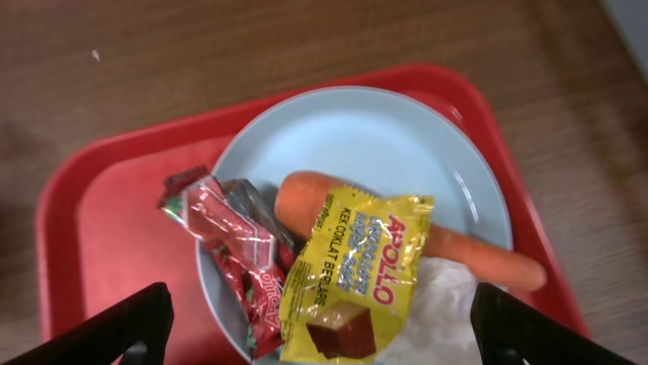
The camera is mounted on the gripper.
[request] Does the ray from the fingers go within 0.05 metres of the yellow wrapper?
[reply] Yes
